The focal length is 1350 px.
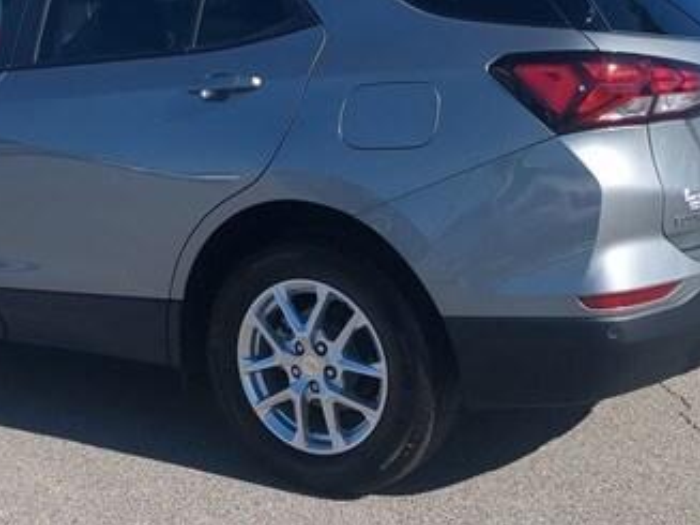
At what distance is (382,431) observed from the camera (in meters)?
4.17

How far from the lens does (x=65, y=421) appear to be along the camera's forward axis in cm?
507

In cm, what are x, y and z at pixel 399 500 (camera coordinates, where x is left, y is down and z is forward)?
(-15, 74, 429)

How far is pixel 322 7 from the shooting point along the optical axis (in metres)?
4.20

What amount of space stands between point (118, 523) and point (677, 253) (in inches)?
72.7

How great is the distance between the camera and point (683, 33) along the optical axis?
413cm

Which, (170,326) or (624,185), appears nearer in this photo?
(624,185)

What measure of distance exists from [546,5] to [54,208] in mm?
1830

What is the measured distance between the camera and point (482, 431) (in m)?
4.84

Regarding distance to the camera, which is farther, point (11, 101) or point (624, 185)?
point (11, 101)

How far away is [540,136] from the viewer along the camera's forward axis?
3813mm

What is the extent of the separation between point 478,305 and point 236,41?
119cm

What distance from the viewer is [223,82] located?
428 centimetres

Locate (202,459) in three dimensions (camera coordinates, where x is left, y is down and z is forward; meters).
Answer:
(0.51, 0.68, 4.66)

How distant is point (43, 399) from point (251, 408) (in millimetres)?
1300

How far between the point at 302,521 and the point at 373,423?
37 centimetres

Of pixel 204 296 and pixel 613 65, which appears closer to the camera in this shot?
pixel 613 65

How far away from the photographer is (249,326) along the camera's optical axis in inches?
171

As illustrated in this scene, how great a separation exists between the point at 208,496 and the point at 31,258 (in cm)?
110

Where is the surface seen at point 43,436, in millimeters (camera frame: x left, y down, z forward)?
(1120, 636, 4912)

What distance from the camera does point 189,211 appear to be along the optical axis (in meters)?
4.33
